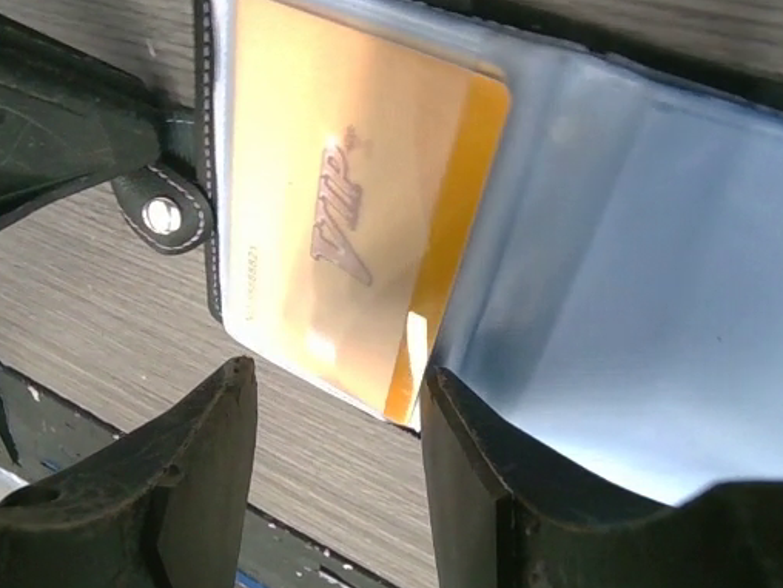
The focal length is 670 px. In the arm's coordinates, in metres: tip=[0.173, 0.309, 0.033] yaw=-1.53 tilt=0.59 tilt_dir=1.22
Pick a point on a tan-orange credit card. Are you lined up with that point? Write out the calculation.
Tan-orange credit card: at (367, 121)
Where the gripper would land: (356, 356)
Offset right in the picture ≈ 0.001 m
Offset up in the picture ≈ 0.057 m
Picture right, in the arm's axes = (cos(yaw), sin(yaw)) = (cos(-1.53), sin(-1.53)) = (0.041, -0.999)
Picture up, in the arm's axes = (-sin(yaw), cos(yaw)) = (0.999, 0.041)
Move = offset right × picture right + offset up × picture up = 0.001 × (0.041, -0.999) + 0.057 × (0.999, 0.041) = (0.057, 0.001) m
New position = tip + move = (0.173, 0.309) + (0.057, 0.001) = (0.230, 0.310) m
Length of the move = √(0.057² + 0.001²) = 0.057 m
Lined up (within 0.02 m)? 0.057 ≥ 0.02, so no
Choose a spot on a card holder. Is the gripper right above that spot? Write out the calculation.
Card holder: at (715, 300)
Where the gripper would land: (356, 356)
Offset right in the picture ≈ 0.065 m
Offset up in the picture ≈ 0.040 m
Picture right, in the arm's axes = (cos(yaw), sin(yaw)) = (cos(-1.53), sin(-1.53)) = (0.041, -0.999)
Picture up, in the arm's axes = (-sin(yaw), cos(yaw)) = (0.999, 0.041)
Move = offset right × picture right + offset up × picture up = 0.065 × (0.041, -0.999) + 0.040 × (0.999, 0.041) = (0.043, -0.063) m
New position = tip + move = (0.173, 0.309) + (0.043, -0.063) = (0.216, 0.246) m
Length of the move = √(0.043² + (-0.063)²) = 0.076 m
Lined up (within 0.02 m)? 0.076 ≥ 0.02, so no
